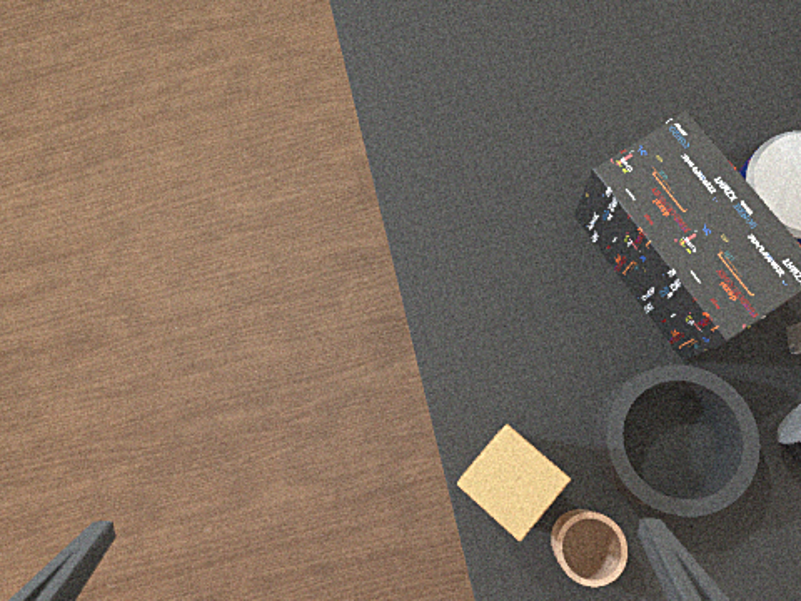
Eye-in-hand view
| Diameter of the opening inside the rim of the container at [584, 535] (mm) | 37mm |
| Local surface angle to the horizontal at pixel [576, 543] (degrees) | 0° |
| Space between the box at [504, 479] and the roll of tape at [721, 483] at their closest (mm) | 37mm |
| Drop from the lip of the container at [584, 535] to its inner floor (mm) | 40mm |
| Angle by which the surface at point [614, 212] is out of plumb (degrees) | 1° |
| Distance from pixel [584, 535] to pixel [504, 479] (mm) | 134mm |
